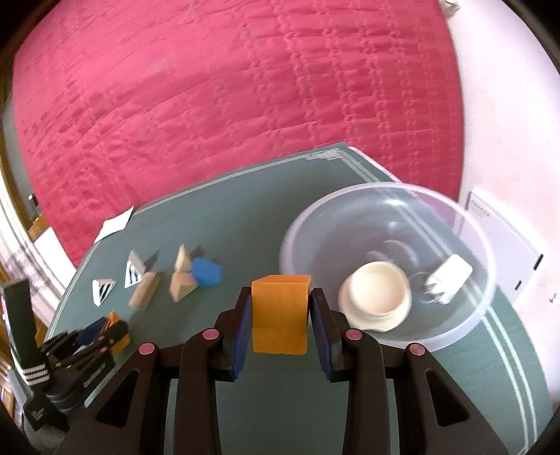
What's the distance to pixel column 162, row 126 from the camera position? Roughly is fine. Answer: 449 mm
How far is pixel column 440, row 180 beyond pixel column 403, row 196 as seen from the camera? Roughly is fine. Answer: 332 mm
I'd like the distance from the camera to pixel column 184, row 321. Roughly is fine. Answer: 214 mm
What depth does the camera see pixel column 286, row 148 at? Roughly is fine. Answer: 526 mm
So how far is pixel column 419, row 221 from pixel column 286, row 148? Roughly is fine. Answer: 390 mm
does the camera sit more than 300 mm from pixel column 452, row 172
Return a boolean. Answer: true
